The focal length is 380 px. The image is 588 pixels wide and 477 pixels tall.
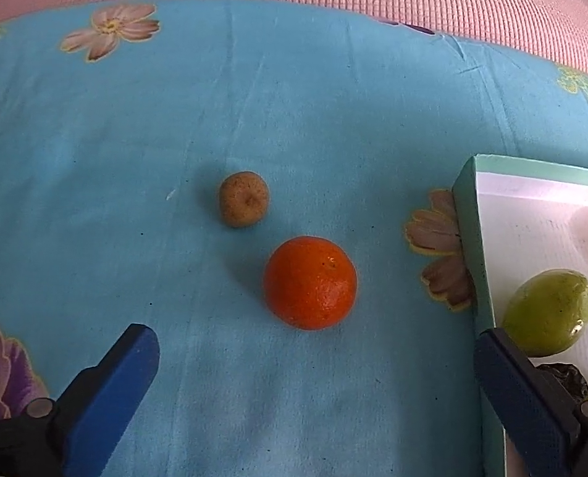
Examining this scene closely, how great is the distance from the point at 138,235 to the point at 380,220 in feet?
0.41

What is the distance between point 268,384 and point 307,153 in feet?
0.41

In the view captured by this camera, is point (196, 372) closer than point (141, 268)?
Yes

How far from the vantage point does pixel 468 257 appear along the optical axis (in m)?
0.17

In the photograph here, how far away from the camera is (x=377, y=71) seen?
0.798 ft

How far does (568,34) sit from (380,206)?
0.39 m

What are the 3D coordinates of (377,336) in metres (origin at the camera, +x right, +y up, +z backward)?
(0.037, -0.044, -0.163)

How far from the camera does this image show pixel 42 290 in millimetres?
159

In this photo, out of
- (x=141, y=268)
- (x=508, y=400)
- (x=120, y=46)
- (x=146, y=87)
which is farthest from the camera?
(x=120, y=46)

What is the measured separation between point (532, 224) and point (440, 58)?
0.503 ft

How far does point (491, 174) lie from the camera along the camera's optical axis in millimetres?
185

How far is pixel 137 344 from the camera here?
0.10 m

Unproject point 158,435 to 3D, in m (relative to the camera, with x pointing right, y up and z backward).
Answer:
(-0.057, -0.082, -0.135)

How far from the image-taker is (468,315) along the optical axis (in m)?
0.17

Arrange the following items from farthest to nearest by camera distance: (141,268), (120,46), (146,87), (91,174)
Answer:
(120,46)
(146,87)
(91,174)
(141,268)

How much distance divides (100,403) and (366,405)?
0.11 metres

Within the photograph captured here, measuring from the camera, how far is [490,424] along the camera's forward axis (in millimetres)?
130

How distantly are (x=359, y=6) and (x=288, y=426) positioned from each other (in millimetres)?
351

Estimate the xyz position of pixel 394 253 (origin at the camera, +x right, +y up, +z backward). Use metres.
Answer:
(0.050, -0.008, -0.184)

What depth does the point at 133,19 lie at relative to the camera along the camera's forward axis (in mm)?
260

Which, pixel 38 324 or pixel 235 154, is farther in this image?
pixel 235 154

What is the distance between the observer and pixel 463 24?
312 mm
